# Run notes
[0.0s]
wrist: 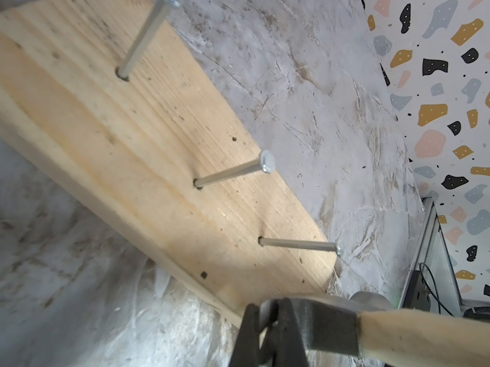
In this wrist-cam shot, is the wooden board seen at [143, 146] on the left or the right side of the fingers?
Left.
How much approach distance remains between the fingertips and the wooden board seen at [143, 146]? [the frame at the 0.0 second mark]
3.0 centimetres.
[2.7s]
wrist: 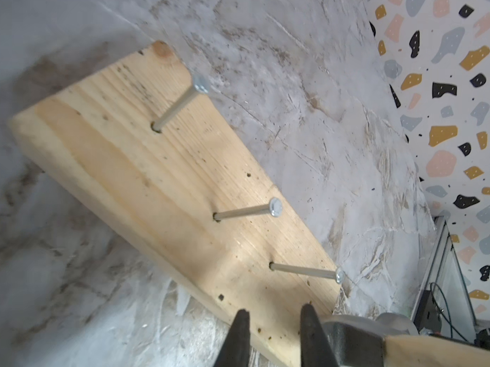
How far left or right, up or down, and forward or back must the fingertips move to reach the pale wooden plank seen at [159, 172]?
Left by 5.1 centimetres / up by 4.3 centimetres / forward by 4.1 centimetres.
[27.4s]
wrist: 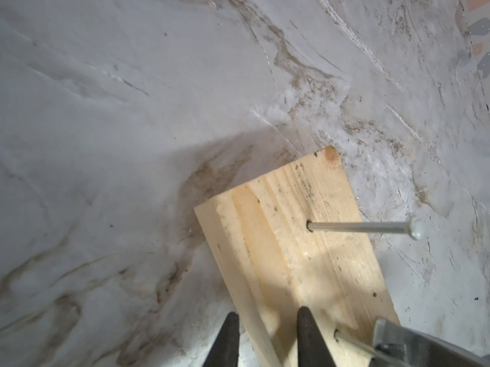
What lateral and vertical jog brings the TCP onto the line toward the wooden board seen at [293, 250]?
Right by 1.5 centimetres / up by 2.5 centimetres.
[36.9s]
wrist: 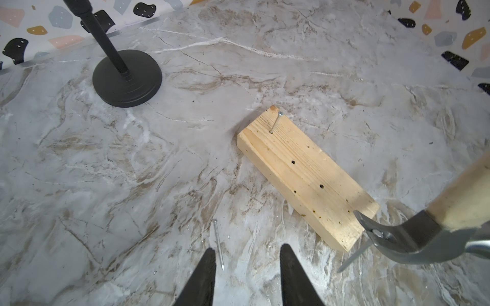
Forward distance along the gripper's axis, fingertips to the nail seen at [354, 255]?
8.7 centimetres.
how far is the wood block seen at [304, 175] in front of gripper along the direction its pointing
13.8 centimetres.
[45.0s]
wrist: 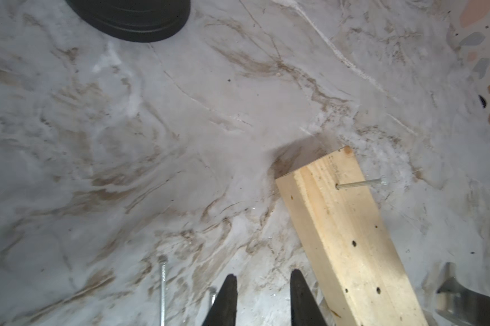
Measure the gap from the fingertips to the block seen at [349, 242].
11.9 centimetres.
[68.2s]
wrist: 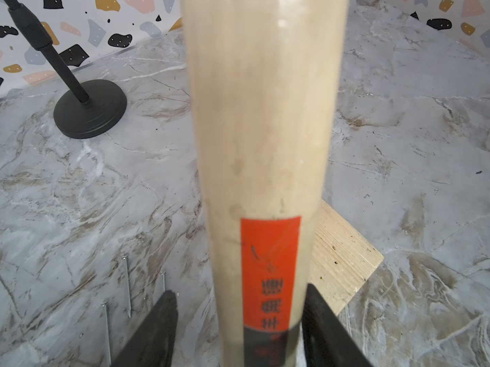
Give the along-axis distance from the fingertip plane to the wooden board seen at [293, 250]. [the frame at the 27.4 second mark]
1.6 centimetres.
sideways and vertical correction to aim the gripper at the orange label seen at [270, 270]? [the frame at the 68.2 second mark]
Right by 1.1 centimetres / up by 3.9 centimetres.
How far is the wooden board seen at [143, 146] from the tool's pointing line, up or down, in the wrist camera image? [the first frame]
Up by 5.7 centimetres.
